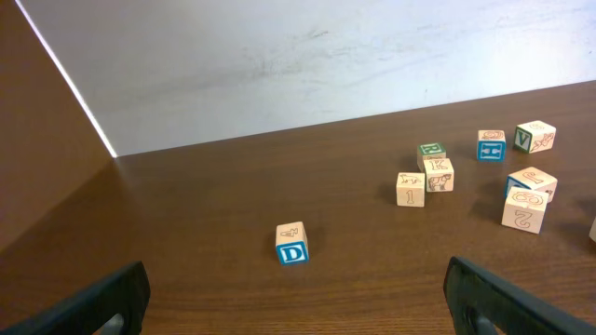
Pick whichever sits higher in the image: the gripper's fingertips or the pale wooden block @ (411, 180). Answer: the pale wooden block @ (411, 180)
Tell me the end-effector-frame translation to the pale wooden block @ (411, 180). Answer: 130mm to the right, 95mm down and 238mm forward
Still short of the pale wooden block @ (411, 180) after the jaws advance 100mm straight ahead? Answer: yes
